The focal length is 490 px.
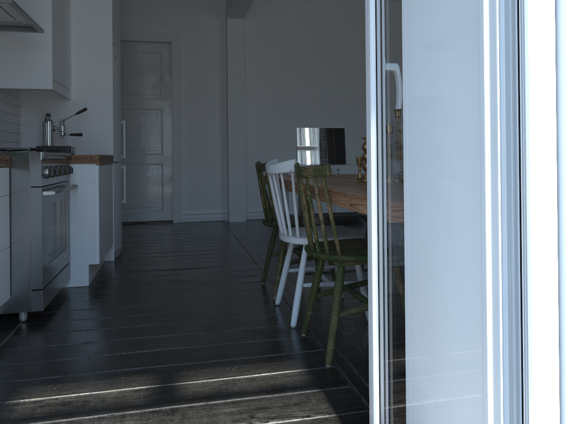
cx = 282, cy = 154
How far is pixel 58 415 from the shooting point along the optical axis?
1.62 m

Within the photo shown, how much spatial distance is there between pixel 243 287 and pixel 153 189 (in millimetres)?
3504

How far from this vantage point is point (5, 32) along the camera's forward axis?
10.7 ft

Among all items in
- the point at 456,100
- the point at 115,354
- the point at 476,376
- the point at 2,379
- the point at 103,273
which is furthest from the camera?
the point at 456,100

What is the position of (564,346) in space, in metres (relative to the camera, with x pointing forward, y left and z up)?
(0.74, -0.43, -0.29)

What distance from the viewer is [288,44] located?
670 centimetres

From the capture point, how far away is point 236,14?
6166mm

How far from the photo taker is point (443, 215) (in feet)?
47.4

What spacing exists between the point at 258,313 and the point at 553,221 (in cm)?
212

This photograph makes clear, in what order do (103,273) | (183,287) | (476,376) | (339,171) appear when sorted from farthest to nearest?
(476,376) > (339,171) > (103,273) > (183,287)

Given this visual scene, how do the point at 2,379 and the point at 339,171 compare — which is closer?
the point at 2,379

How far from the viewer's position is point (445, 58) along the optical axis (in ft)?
47.8

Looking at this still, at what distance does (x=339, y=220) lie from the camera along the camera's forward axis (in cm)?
644

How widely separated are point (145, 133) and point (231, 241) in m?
2.23

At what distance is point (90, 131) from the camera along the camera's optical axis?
3999 mm

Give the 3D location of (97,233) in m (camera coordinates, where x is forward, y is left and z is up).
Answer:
(3.27, 1.25, -0.54)

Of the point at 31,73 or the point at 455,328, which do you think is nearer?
the point at 31,73

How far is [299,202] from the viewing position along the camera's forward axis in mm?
3554

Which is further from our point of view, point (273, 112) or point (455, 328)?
point (455, 328)

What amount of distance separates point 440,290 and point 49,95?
12.5m

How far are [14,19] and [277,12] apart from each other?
421 centimetres

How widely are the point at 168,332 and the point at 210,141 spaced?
4227 millimetres

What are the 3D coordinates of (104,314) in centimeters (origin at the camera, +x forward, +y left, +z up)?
(265, 97, -88)
